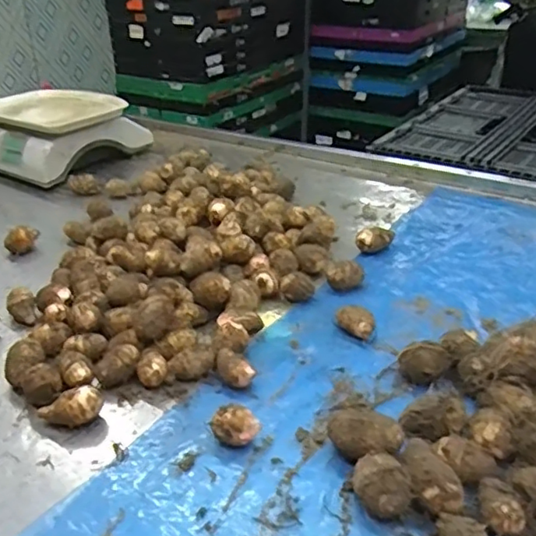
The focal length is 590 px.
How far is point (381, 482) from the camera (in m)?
0.438
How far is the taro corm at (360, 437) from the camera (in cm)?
49.9
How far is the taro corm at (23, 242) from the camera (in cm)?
87.9
